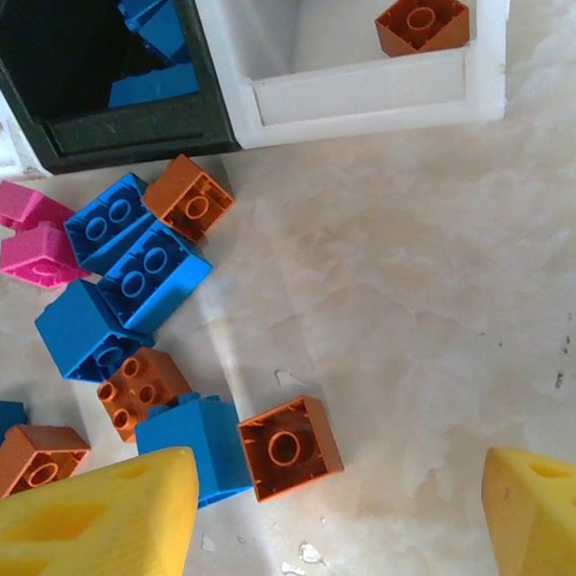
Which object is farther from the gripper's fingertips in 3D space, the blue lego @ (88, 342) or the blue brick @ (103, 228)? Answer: the blue brick
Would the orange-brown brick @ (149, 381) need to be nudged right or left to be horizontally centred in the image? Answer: right
